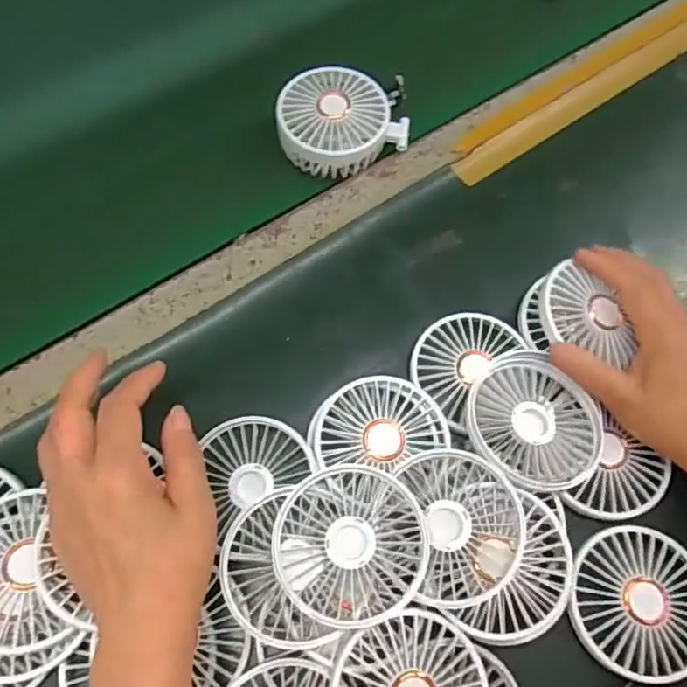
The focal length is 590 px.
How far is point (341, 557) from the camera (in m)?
0.341
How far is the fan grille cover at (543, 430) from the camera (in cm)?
38.9
